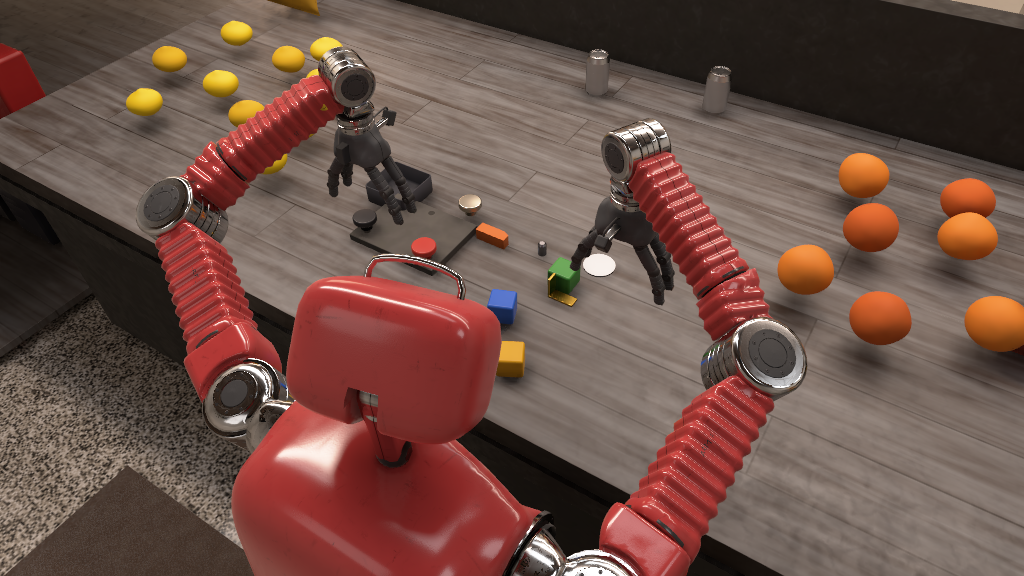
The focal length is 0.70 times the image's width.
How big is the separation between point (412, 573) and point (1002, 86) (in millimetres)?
1807

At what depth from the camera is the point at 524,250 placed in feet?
5.456

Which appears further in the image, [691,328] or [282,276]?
[282,276]

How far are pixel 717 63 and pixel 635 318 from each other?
0.976m

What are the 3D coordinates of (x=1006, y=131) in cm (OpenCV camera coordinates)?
(121.6, -38.5, 178.7)

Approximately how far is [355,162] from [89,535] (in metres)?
1.543

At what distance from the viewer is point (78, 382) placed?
2441mm

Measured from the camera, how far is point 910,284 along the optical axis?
5.109 ft

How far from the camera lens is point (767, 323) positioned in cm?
87.2

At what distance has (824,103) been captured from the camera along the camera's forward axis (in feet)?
6.534

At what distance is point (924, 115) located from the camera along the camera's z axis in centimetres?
186.9

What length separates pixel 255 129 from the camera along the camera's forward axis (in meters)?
1.084

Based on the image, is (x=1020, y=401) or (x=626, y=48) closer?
(x=1020, y=401)

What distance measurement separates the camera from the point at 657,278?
1093 mm

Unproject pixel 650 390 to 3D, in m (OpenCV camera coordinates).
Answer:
(0.263, 0.195, 1.379)

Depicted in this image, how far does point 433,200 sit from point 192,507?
116.6 centimetres

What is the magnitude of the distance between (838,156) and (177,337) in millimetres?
2018

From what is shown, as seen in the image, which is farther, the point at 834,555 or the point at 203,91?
the point at 203,91

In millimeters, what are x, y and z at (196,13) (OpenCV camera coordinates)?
(-1269, -1104, 2923)

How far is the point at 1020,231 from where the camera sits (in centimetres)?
166.7

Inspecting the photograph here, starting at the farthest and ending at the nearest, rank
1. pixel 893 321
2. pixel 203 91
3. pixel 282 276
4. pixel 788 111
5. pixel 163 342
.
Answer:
pixel 163 342, pixel 203 91, pixel 788 111, pixel 282 276, pixel 893 321

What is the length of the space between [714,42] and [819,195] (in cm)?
57.4

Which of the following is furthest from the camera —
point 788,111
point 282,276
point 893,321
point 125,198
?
point 788,111
